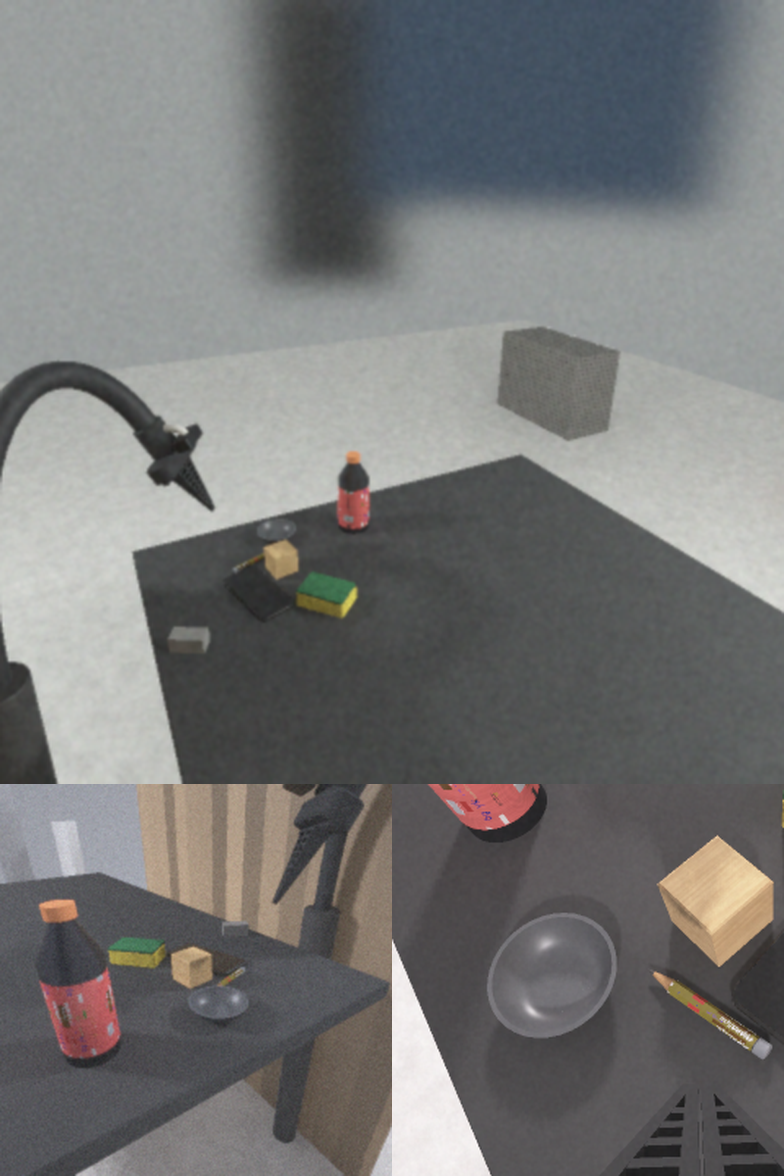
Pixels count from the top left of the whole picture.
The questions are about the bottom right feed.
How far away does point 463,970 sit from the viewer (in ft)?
1.117

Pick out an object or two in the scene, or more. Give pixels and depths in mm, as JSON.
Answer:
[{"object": "block", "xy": [718, 900], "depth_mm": 241}, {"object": "bowl", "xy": [551, 974], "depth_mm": 310}, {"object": "pencil", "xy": [715, 1016], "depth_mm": 256}]

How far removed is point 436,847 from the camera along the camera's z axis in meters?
0.394

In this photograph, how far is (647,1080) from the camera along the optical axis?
267mm

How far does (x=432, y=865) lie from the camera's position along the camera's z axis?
0.388 metres

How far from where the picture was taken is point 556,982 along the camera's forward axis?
0.307 meters

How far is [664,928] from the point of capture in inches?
11.76

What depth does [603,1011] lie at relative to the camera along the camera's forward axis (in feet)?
0.960

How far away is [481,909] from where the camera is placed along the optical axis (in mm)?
355
